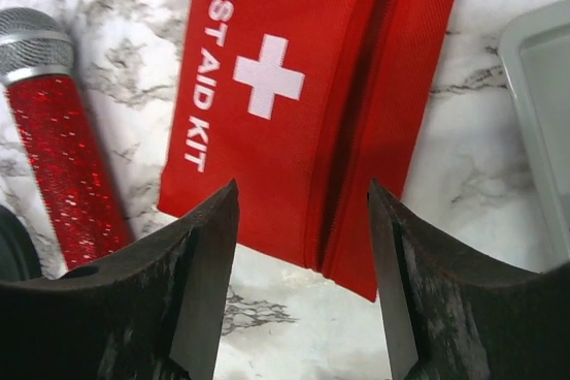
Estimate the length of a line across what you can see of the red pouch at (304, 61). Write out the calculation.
Real span: about 12.3 cm
Edge pixels: (188, 29), (426, 95)
Span in the image = sqrt((426 - 188)^2 + (95 - 29)^2) = 247 px
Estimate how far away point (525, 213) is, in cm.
17.5
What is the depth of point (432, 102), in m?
0.185
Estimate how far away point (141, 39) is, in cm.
25.2
